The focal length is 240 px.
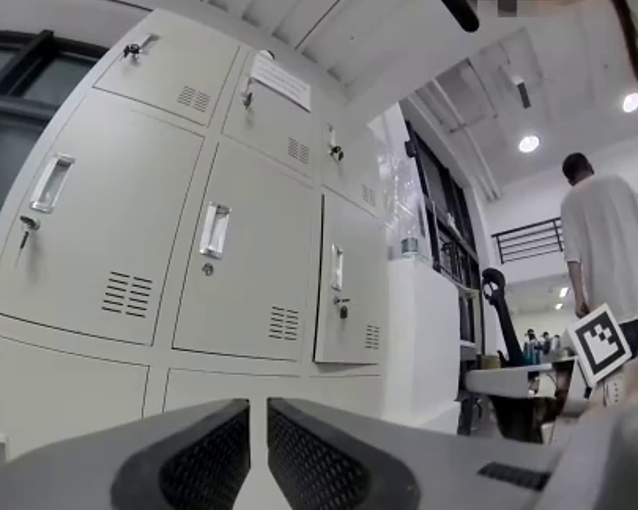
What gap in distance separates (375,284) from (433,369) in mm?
389

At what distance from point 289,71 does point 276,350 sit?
2.876ft

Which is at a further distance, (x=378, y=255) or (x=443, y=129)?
(x=443, y=129)

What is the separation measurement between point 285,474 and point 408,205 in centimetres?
121.4

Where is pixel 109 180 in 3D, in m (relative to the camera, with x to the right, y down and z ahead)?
(-0.337, -0.136, 0.290)

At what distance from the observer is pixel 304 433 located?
0.076 metres

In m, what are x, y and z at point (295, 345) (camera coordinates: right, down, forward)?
(-0.044, 0.187, 0.468)

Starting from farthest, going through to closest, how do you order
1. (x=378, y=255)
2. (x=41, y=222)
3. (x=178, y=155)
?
(x=378, y=255), (x=178, y=155), (x=41, y=222)

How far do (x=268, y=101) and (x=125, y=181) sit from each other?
1.546ft

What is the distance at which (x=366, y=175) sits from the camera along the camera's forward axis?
0.847 metres

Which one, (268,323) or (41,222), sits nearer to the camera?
(41,222)

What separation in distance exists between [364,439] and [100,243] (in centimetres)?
40.4

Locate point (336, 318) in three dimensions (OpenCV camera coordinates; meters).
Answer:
(0.043, 0.146, 0.542)

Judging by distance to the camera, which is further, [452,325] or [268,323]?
[452,325]

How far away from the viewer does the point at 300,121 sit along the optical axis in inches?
26.56

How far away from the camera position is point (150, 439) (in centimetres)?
4.9

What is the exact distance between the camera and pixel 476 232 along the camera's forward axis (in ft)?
17.232

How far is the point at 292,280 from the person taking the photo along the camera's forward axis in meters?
0.502

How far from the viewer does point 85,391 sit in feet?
0.641

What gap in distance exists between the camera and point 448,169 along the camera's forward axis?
5.136 meters

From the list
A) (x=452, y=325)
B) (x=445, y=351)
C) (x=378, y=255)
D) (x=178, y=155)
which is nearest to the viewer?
(x=178, y=155)

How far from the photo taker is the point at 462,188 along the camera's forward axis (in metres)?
5.573

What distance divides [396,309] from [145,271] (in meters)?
0.695
